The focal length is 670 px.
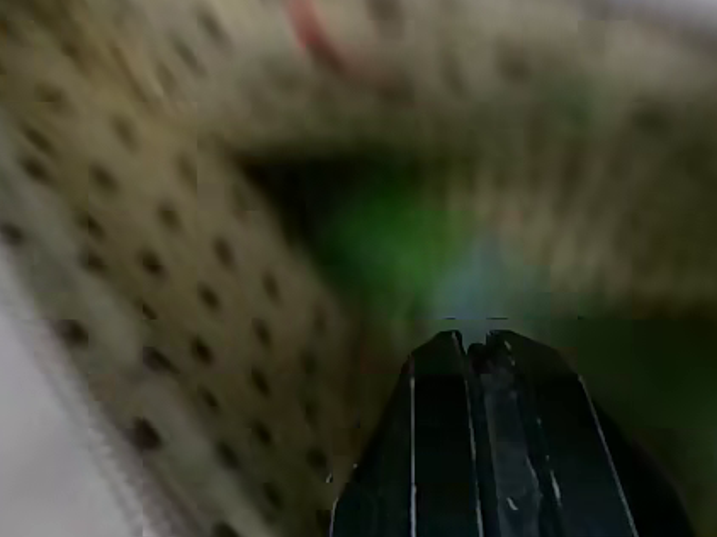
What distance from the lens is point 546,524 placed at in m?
0.058

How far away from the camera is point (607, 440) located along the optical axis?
0.215ft

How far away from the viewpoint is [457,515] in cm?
5.9

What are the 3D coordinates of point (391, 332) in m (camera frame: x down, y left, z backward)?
(0.013, -0.007, -0.131)

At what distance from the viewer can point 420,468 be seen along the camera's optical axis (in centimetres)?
6.4

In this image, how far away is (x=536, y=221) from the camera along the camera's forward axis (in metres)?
0.133

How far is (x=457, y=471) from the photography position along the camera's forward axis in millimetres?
63

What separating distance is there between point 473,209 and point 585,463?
0.078 m

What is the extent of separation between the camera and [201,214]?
11.8 centimetres

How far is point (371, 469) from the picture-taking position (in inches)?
2.58

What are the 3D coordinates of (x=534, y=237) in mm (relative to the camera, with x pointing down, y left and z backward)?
(-6, -35, -133)

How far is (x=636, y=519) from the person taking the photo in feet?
0.190

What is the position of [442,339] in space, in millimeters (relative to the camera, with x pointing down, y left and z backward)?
(9, -11, -85)
